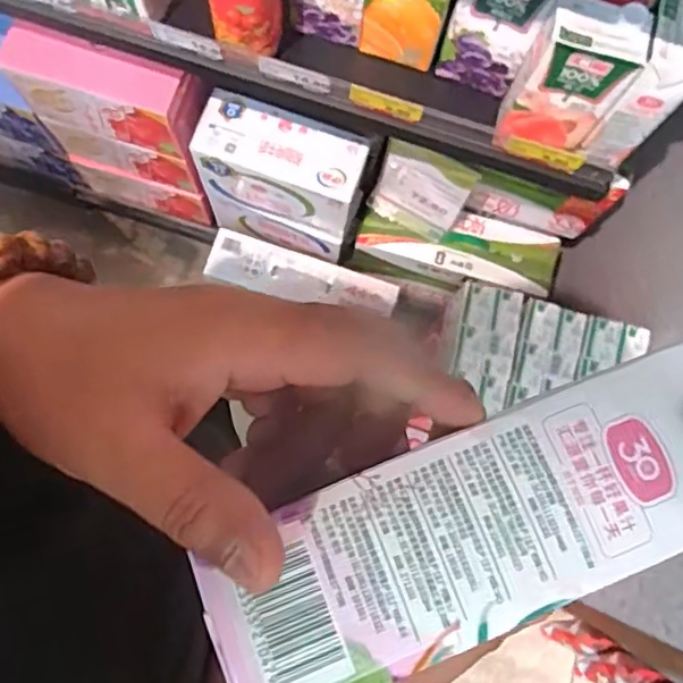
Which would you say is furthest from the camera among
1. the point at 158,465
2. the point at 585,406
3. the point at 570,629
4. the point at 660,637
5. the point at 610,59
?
the point at 570,629

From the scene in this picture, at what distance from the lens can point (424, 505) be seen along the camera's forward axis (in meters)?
0.199

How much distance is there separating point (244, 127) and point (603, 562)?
35.54 inches

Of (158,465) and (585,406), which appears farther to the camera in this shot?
(585,406)

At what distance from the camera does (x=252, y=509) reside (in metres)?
0.183

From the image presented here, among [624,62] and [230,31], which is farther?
[230,31]

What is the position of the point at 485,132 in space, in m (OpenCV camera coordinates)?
(0.170, -0.249, 0.756)

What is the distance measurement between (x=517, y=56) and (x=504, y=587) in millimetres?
663

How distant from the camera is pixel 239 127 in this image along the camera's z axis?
975 millimetres

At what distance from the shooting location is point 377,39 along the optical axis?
29.96 inches

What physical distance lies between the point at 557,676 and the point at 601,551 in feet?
4.142

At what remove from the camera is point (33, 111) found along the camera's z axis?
101.1 cm

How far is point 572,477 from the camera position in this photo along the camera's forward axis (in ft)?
0.671

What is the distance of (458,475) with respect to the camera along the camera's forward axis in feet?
0.666

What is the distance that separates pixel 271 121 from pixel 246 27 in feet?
0.884

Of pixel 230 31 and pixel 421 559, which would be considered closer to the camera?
pixel 421 559

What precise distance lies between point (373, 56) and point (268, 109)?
245 millimetres

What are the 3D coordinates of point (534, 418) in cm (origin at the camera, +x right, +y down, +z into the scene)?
(6.2, 2.4, 20.9)

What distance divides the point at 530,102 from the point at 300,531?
622 millimetres

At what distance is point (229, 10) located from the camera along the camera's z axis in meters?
0.686

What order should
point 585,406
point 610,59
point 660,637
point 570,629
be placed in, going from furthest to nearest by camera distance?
1. point 570,629
2. point 660,637
3. point 610,59
4. point 585,406

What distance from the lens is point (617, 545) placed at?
0.201m

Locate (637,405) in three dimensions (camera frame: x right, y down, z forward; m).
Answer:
(0.095, 0.020, 0.210)
